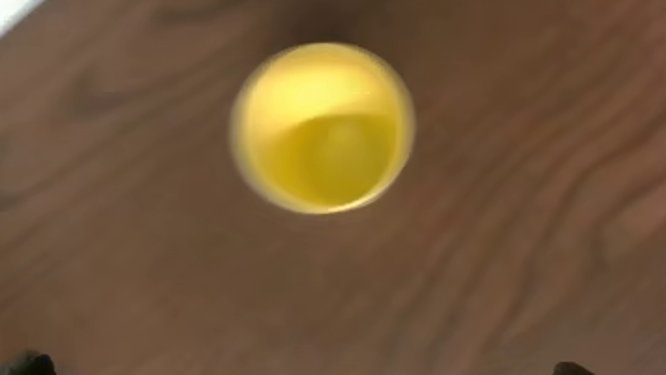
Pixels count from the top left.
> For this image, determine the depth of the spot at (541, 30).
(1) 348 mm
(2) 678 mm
1
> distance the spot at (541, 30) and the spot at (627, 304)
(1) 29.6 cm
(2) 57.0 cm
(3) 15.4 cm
3
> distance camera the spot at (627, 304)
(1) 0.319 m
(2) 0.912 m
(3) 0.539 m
1
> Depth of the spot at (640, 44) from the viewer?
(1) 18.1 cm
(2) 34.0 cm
2
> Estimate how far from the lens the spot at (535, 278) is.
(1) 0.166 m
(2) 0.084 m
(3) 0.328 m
3
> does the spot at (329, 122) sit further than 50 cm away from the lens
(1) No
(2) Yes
1
